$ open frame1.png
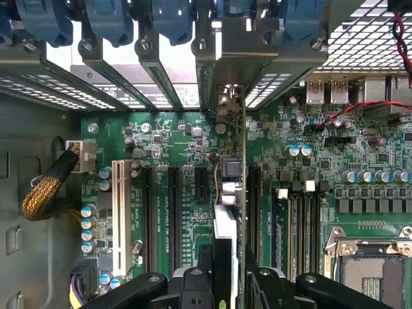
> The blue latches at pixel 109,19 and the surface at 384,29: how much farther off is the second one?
Taking the blue latches at pixel 109,19 as the reference, the surface at 384,29 is farther away by 3.2 cm.
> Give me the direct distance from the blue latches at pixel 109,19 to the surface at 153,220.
The distance of the blue latches at pixel 109,19 from the surface at 153,220 is about 15.5 cm.
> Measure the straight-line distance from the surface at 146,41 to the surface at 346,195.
The Euclidean distance from the surface at 146,41 to the surface at 346,195 measures 18.8 cm.
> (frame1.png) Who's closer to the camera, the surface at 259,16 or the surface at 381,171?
Comparing the surface at 259,16 with the surface at 381,171, the nearer to the camera is the surface at 259,16.
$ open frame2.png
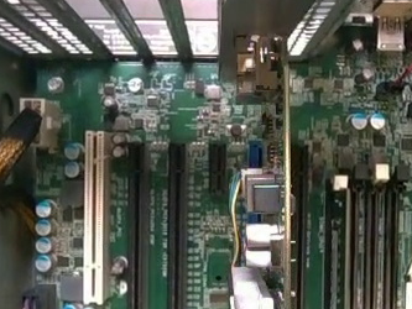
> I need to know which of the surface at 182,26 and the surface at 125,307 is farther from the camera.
Of the pair the surface at 182,26 and the surface at 125,307, the one farther out is the surface at 125,307.
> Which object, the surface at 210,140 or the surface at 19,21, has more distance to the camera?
Looking at the surface at 210,140 and the surface at 19,21, the one further back is the surface at 210,140.
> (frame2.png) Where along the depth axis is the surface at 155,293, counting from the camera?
The surface at 155,293 is at a depth of 25.1 cm.
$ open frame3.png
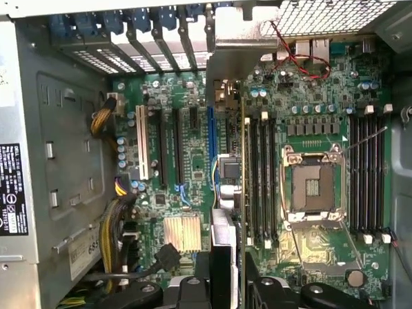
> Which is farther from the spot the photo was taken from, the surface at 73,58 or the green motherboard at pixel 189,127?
Of the surface at 73,58 and the green motherboard at pixel 189,127, the camera is farther from the green motherboard at pixel 189,127.
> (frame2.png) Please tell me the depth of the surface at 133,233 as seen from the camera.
The picture puts the surface at 133,233 at a depth of 24.8 cm.
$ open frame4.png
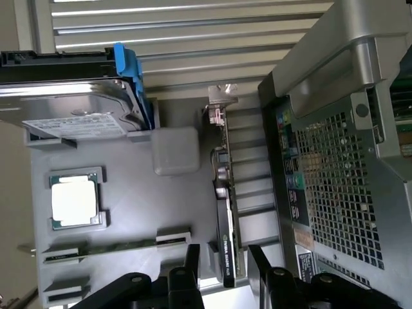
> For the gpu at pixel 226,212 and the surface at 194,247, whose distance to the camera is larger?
Given the gpu at pixel 226,212 and the surface at 194,247, the farther one from the lens is the gpu at pixel 226,212.
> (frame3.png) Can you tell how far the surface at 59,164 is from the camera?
Seen from the camera, the surface at 59,164 lies at a depth of 21.8 cm.
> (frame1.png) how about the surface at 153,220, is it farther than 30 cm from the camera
no
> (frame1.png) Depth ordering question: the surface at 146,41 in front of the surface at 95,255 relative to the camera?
yes
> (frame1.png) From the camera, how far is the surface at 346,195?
The distance between the camera and the surface at 346,195 comes out to 20.0 cm.
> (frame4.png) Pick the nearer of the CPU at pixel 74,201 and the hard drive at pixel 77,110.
Comparing the CPU at pixel 74,201 with the hard drive at pixel 77,110, the nearer to the camera is the hard drive.
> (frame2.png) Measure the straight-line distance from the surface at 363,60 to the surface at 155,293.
The distance from the surface at 363,60 to the surface at 155,293 is 16.2 cm.
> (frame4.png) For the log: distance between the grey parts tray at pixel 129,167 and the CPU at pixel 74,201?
The segment joining the grey parts tray at pixel 129,167 and the CPU at pixel 74,201 has a length of 6.4 cm.
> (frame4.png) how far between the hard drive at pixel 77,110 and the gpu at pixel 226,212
The hard drive at pixel 77,110 and the gpu at pixel 226,212 are 13.6 cm apart.
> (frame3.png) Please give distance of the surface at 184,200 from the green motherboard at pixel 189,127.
distance from the surface at 184,200 to the green motherboard at pixel 189,127 is roughly 8.6 cm
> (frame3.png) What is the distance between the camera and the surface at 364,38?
The surface at 364,38 sits 28.4 cm from the camera.
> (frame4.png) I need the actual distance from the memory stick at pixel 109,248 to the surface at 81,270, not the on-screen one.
A straight line from the memory stick at pixel 109,248 to the surface at 81,270 would be 4.0 cm long.
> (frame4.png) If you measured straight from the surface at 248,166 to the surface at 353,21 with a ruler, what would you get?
In the real scene, the surface at 248,166 and the surface at 353,21 are separated by 18.5 cm, point to point.
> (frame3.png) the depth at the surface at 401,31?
Seen from the camera, the surface at 401,31 lies at a depth of 23.6 cm.
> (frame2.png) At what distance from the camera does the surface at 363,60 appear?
The z-distance from the camera to the surface at 363,60 is 25.3 cm.
